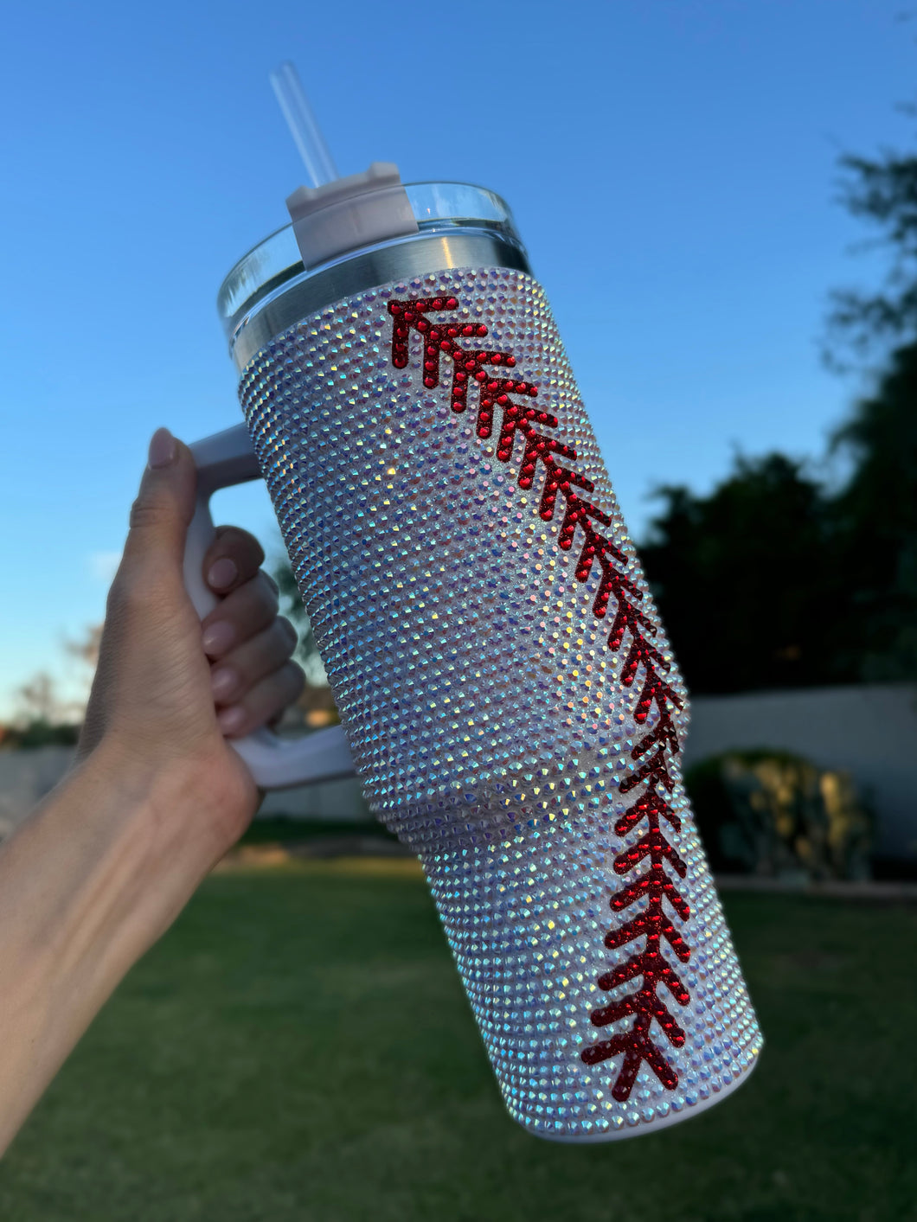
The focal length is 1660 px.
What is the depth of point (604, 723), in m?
0.482
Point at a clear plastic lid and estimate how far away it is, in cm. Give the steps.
Location: (426, 216)
Endpoints: (219, 292), (503, 200)
Span in pixels = sqrt((503 - 219)^2 + (292 - 200)^2) = 299 px
Actual span: about 8.9 cm
Distance from the camera = focal length * actual span / span in pixels = 1660 * 8.9 / 299 = 49.4 cm
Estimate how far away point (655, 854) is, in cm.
49.6
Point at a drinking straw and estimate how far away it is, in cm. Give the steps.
Location: (304, 124)
Endpoints: (280, 65), (325, 182)
Span in pixels = sqrt((325 - 280)^2 + (182 - 65)^2) = 125 px
Actual span: about 3.8 cm
Distance from the camera = focal length * actual span / span in pixels = 1660 * 3.8 / 125 = 50.5 cm
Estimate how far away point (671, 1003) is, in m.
0.493
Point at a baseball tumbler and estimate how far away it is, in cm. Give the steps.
Location: (488, 641)
Endpoints: (327, 186), (650, 1124)
Span in pixels = sqrt((650 - 327)^2 + (1124 - 186)^2) = 992 px
Actual span: about 29.2 cm
Distance from the camera = focal length * actual span / span in pixels = 1660 * 29.2 / 992 = 48.9 cm
